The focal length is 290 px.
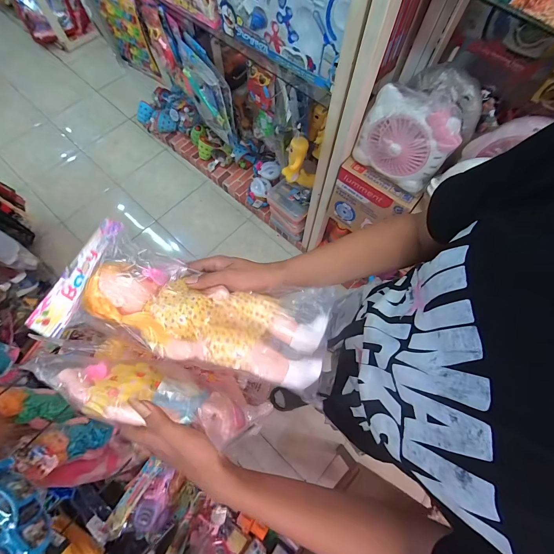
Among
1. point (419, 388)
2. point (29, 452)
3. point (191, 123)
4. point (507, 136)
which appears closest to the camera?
point (419, 388)

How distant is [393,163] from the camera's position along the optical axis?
2.861 ft

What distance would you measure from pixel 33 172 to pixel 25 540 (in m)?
2.281

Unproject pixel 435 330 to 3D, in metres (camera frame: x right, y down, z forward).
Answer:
(0.176, 0.060, 0.324)

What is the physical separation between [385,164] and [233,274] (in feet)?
2.337

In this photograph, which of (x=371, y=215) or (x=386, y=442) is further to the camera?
(x=371, y=215)

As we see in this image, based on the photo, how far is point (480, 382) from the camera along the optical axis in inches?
10.38

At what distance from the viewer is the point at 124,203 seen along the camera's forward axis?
1755mm

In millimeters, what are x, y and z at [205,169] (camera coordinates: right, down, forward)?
(-440, -666, 1810)

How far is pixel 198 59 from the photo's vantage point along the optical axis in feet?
3.754

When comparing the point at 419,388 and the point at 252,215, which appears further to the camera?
the point at 252,215

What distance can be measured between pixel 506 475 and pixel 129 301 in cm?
41.9

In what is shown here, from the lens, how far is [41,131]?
1.916 metres

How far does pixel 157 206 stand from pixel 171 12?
3.183 feet

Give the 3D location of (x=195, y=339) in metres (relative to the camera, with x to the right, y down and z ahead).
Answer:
(-0.104, 0.080, 0.372)

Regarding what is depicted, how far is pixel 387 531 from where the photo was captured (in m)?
0.349

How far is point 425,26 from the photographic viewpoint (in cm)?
76.1

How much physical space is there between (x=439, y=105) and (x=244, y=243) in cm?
114.5

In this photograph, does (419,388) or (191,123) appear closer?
(419,388)

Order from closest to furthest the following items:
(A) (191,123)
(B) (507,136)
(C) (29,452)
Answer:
(C) (29,452) → (B) (507,136) → (A) (191,123)

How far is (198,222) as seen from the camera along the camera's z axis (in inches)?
68.41

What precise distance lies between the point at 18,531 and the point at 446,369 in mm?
618

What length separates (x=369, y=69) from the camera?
767mm
